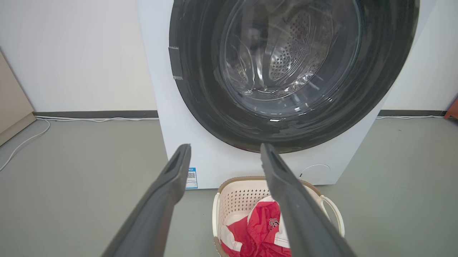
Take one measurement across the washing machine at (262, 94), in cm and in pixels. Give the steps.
Real span ≈ 55.1 cm
Edge pixels: (155, 94), (386, 94)
Apparent span = 386 − 155 = 231 px
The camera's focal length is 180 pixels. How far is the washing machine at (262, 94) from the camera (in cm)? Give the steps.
Distance from the camera = focal length × real span ÷ apparent span = 180 × 55.1 ÷ 231 = 42.9 cm
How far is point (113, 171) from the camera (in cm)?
73.0
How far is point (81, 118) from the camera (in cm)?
106.8
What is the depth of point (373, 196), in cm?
64.8
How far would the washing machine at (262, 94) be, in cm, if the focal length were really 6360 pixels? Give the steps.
Distance from the camera = focal length × real span ÷ apparent span = 6360 × 55.1 ÷ 231 = 1517.0 cm
